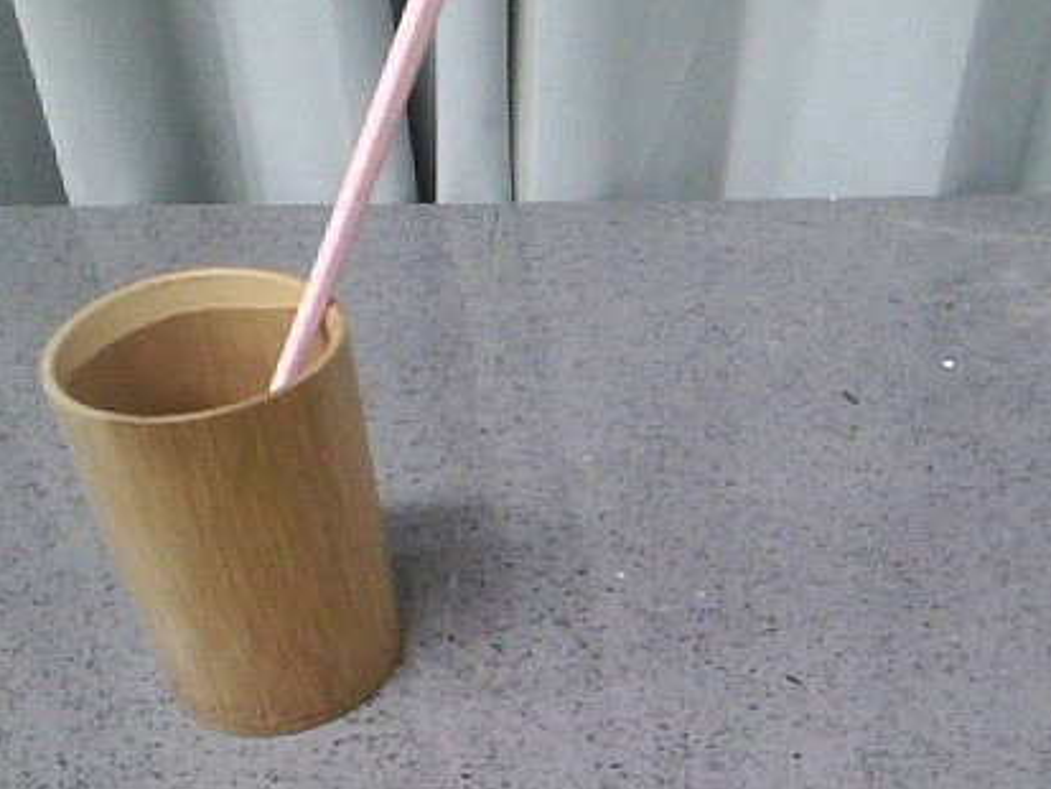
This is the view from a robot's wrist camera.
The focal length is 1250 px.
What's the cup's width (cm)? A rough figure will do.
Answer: The width of the cup is 8 centimeters.
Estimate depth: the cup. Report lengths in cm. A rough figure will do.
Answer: Seen from the camera, the cup lies at a depth of 34 centimeters.
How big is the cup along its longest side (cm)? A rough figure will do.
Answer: The object referred to as the cup is roughly 15 centimeters long.
